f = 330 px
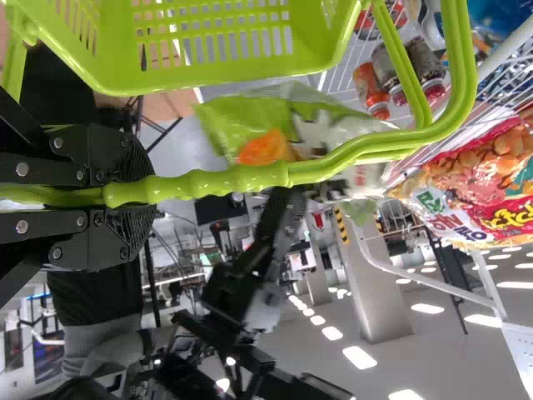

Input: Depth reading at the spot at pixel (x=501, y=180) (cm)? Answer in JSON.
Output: {"estimate_cm": 50.1}
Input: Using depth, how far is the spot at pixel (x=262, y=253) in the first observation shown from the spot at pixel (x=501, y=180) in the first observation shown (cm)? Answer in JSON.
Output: {"estimate_cm": 42.5}
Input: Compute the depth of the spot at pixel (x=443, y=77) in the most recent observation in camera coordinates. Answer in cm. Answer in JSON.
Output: {"estimate_cm": 65.6}
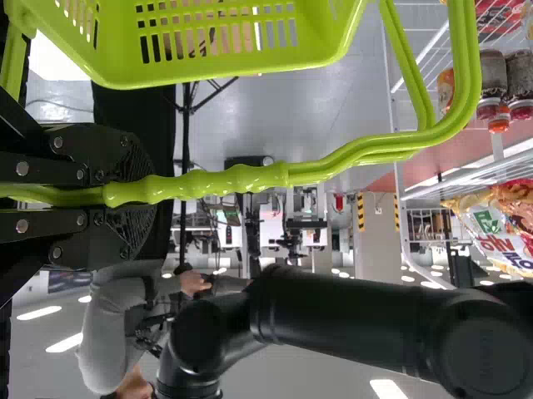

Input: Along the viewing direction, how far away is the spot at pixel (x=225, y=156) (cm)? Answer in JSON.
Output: {"estimate_cm": 338.6}
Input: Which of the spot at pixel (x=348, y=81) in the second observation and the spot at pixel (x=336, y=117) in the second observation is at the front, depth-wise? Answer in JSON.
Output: {"estimate": "spot at pixel (x=348, y=81) in the second observation"}
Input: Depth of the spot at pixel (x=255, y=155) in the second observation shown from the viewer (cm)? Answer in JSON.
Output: {"estimate_cm": 340.7}
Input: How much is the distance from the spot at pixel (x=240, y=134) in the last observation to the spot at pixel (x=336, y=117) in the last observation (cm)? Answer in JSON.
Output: {"estimate_cm": 82.3}
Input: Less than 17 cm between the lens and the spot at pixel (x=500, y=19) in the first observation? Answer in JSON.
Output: {"estimate": false}
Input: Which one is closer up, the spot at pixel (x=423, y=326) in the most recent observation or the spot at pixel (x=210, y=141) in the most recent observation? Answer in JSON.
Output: {"estimate": "spot at pixel (x=423, y=326) in the most recent observation"}
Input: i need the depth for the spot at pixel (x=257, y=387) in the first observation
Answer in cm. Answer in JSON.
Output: {"estimate_cm": 27.2}
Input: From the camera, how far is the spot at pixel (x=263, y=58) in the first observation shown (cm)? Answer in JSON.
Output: {"estimate_cm": 34.7}
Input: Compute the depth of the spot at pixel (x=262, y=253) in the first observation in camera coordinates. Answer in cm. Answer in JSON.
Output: {"estimate_cm": 30.2}
